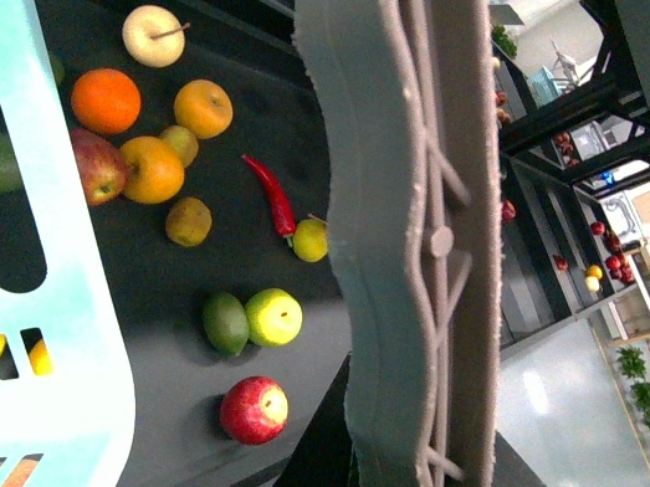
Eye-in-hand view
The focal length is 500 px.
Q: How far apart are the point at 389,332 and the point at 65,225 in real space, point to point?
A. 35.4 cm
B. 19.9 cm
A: B
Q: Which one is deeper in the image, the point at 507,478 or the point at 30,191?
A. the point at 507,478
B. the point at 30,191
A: B
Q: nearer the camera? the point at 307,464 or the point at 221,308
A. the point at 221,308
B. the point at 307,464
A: B
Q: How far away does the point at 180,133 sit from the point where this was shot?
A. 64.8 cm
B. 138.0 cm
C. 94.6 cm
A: A
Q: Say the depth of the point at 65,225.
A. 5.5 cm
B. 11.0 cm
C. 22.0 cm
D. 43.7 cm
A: C
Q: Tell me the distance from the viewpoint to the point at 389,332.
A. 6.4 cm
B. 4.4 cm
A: A
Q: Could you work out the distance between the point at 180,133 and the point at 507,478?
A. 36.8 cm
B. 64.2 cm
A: B
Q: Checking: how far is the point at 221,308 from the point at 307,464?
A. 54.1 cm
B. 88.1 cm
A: A
